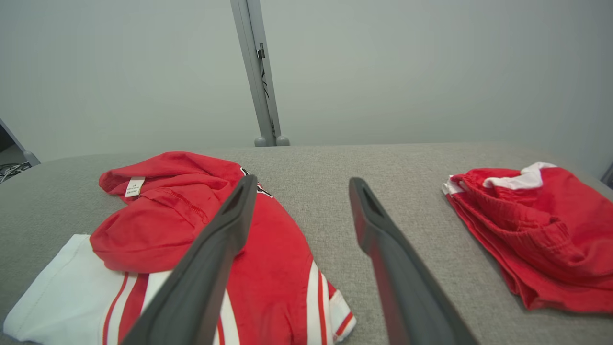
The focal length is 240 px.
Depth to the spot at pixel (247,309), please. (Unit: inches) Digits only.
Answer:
6.5
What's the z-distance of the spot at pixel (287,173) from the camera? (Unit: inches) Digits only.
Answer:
13.5
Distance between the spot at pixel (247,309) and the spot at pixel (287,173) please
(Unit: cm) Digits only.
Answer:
20.2
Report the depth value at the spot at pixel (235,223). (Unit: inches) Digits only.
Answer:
3.1
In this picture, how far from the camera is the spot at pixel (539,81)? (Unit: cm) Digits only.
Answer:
53.3
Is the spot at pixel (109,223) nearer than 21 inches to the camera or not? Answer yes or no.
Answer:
Yes
